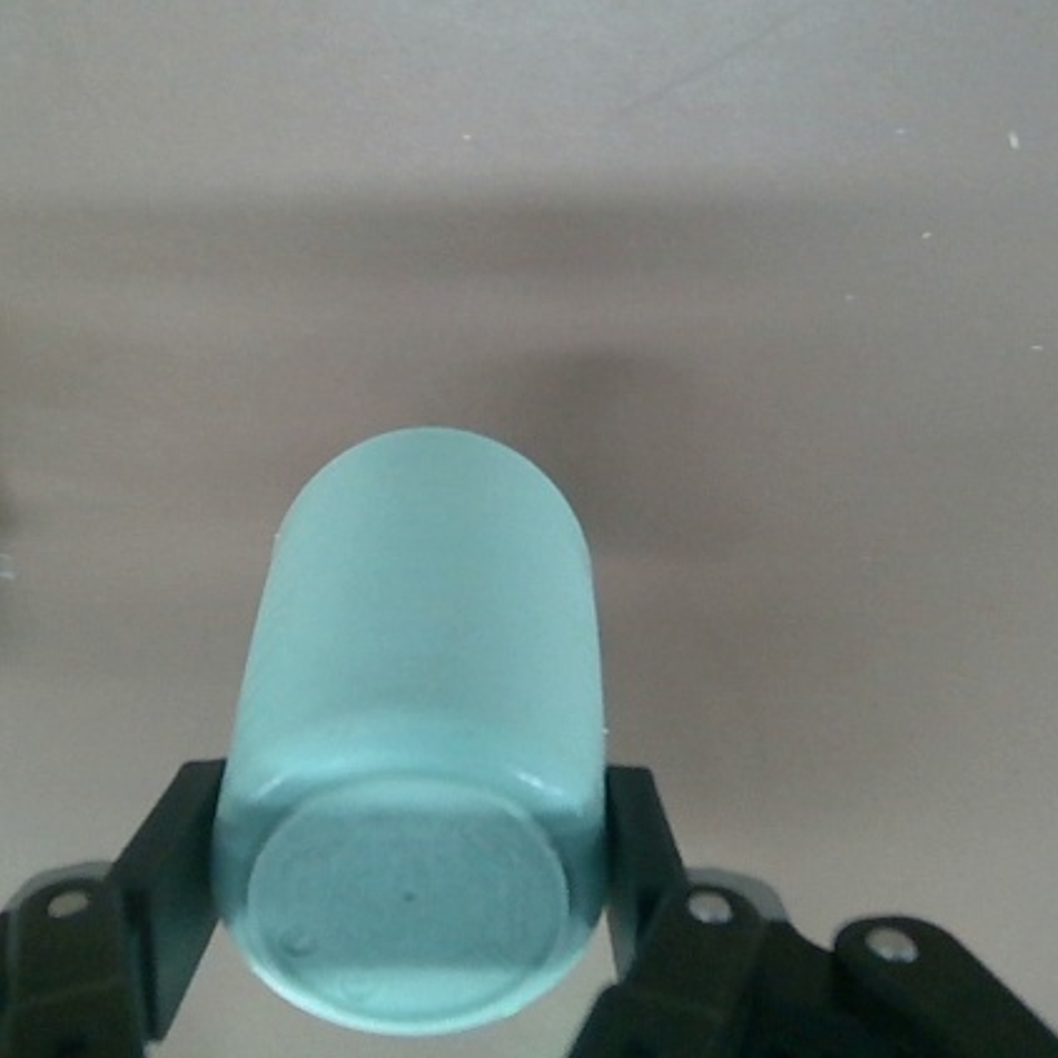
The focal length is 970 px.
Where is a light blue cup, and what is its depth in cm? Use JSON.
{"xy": [412, 796], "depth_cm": 12.7}
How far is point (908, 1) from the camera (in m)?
0.33
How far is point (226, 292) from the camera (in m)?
0.39
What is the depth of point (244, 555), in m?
0.44
